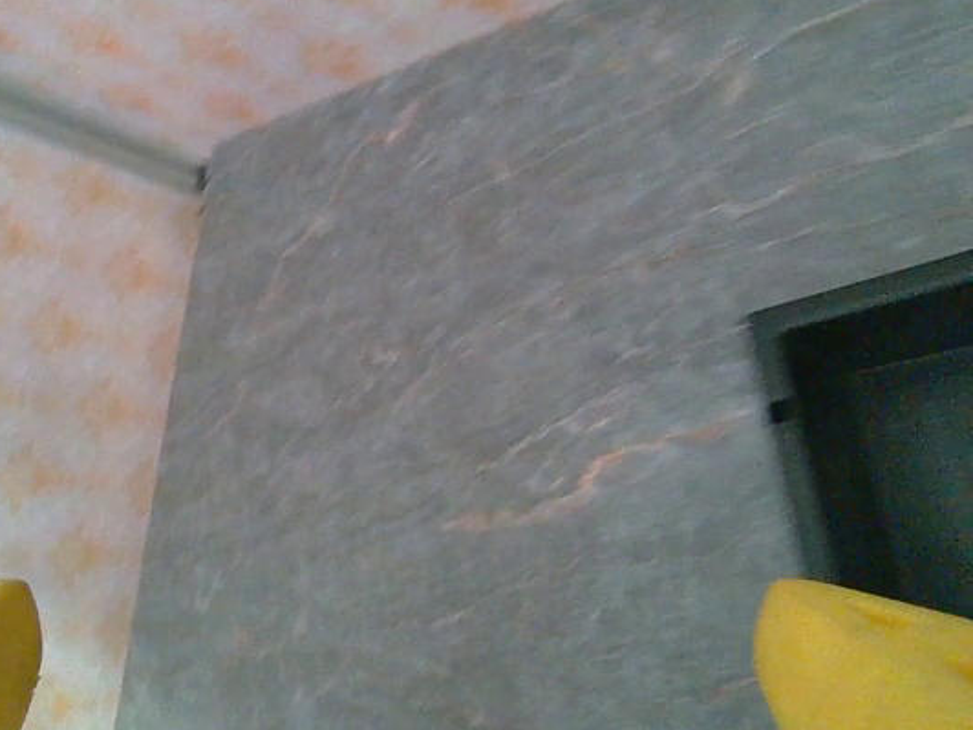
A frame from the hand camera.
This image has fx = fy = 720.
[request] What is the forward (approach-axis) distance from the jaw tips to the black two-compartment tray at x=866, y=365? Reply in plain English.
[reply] The forward distance from the fingertips along the approach axis to the black two-compartment tray at x=866, y=365 is 17.1 centimetres.
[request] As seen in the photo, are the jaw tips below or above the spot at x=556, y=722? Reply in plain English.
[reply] The jaw tips appear above the spot at x=556, y=722 in the photo.
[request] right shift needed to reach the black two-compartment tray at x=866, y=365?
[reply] yes
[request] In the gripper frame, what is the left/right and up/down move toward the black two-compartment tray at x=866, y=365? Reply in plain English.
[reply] The sideways and vertical offset from the gripper's axis to the black two-compartment tray at x=866, y=365 is 17.9 centimetres right and 5.2 centimetres down.
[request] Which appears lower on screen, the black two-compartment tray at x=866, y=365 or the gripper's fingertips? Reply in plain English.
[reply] The gripper's fingertips are lower in the photo.
